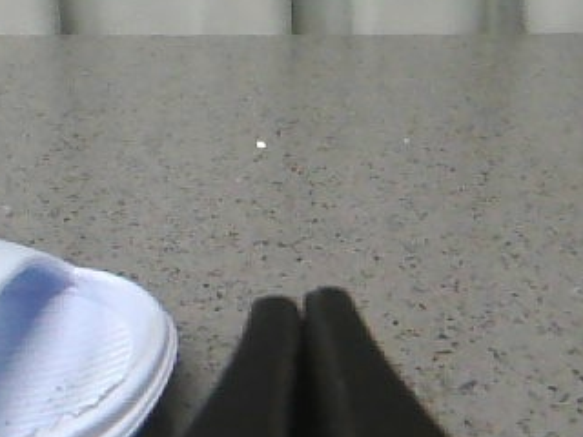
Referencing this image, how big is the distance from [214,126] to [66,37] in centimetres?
21.4

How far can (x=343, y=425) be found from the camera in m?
0.08

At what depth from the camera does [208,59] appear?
576mm

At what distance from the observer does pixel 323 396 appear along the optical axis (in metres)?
0.09

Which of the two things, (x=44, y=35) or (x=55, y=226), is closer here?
(x=55, y=226)

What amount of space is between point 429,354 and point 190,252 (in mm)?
107

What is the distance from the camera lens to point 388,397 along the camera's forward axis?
0.289 ft

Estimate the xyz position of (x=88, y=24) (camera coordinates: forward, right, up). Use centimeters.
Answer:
(64.4, -14.9, 14.2)

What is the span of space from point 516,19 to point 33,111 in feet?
1.15

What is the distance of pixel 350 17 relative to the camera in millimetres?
630

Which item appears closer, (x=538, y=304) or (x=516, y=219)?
(x=538, y=304)

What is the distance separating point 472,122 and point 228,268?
0.615 feet

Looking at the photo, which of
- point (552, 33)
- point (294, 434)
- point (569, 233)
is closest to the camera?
point (294, 434)

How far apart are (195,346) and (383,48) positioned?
0.34 m

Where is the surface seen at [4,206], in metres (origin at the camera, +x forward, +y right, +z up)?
(0.389, -0.124, 0.006)

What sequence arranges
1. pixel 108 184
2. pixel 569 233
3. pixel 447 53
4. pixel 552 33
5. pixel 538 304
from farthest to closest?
pixel 552 33 → pixel 447 53 → pixel 108 184 → pixel 569 233 → pixel 538 304

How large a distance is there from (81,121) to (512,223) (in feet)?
0.79

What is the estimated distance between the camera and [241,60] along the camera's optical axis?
57.1 cm

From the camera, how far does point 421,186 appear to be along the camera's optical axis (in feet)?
1.30

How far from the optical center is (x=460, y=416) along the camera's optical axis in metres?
0.26

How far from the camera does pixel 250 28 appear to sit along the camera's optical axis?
0.62 meters

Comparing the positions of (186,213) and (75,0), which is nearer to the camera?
(186,213)

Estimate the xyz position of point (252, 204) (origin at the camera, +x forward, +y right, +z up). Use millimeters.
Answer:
(386, -17, 6)
